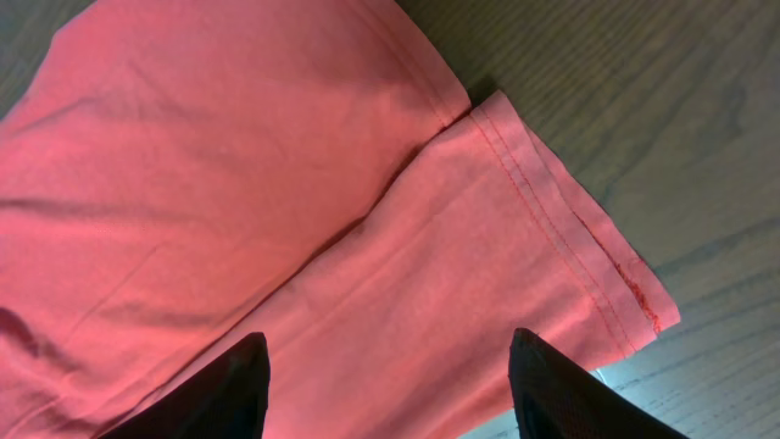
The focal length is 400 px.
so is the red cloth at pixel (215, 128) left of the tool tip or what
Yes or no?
Yes
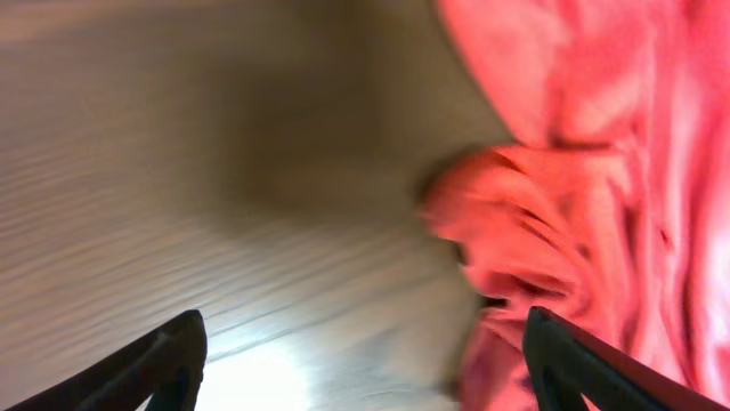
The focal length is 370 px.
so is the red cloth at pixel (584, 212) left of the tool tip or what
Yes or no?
No
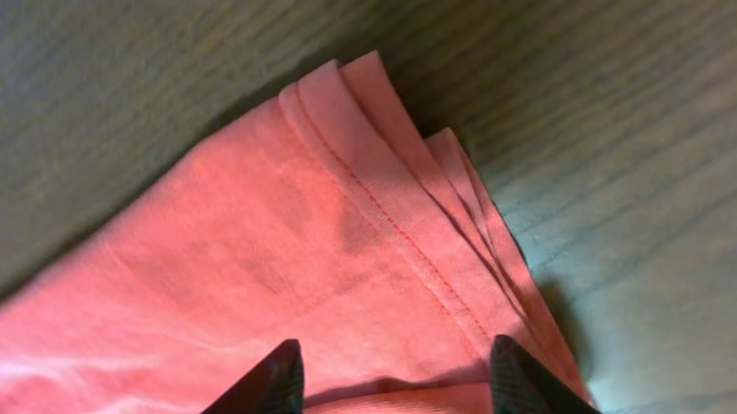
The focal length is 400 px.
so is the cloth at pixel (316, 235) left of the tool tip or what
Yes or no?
Yes
